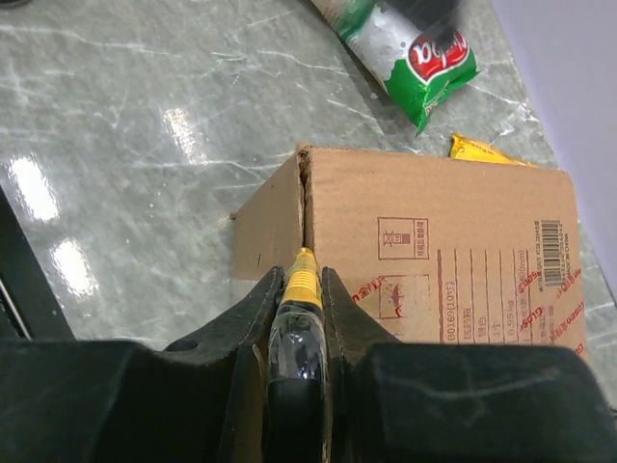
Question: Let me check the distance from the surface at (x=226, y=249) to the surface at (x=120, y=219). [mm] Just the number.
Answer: 114

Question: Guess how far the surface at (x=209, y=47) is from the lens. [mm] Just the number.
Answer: 443

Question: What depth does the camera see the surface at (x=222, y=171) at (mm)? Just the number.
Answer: 433

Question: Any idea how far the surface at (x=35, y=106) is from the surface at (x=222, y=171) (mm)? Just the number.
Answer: 194

